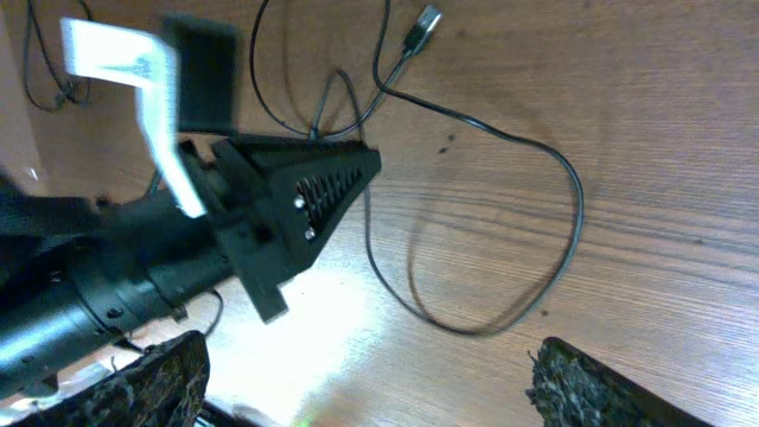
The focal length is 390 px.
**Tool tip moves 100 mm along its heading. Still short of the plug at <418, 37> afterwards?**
Yes.

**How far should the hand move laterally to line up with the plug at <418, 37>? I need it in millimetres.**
Right by 27 mm.

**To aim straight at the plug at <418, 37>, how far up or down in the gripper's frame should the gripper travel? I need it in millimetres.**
Up by 71 mm.

